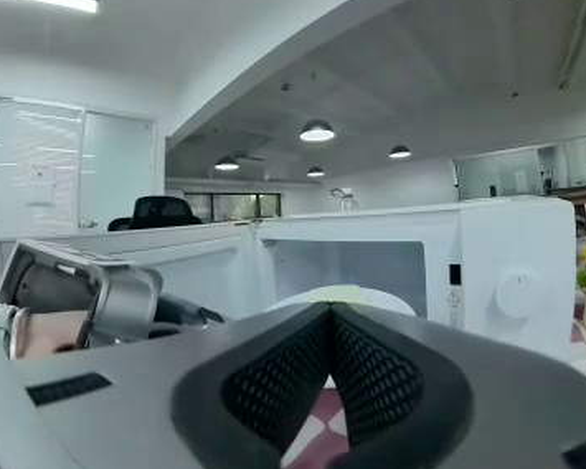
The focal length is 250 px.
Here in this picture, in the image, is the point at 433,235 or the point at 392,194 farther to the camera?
the point at 392,194

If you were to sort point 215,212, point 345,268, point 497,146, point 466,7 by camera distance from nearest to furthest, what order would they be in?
point 345,268 < point 466,7 < point 497,146 < point 215,212

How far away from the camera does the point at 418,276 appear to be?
0.501 metres

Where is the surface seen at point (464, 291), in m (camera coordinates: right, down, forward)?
(0.149, 0.057, 0.191)

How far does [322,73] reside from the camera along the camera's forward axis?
355.8cm

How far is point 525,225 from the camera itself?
0.147 meters

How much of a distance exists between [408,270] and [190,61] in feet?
11.802

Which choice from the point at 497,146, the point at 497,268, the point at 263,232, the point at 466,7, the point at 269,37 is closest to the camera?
the point at 497,268

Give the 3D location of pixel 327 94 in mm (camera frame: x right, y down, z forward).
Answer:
(604, -2632, 4195)

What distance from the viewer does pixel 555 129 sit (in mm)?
3204

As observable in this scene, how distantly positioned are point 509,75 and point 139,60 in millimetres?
6373

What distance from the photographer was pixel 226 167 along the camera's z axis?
18.208ft

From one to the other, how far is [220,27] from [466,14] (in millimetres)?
3152

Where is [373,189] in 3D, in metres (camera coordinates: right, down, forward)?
(2.250, -1.237, 6.604)

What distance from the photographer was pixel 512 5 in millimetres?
1537

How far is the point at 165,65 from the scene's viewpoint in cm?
292.7

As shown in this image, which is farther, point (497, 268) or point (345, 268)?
point (345, 268)

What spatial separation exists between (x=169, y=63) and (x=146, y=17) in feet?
2.493

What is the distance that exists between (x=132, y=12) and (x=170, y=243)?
371.1cm

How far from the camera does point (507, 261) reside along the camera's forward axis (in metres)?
0.161

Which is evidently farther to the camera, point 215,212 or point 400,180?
point 215,212

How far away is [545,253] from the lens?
13.7 cm

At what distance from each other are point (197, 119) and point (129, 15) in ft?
5.660
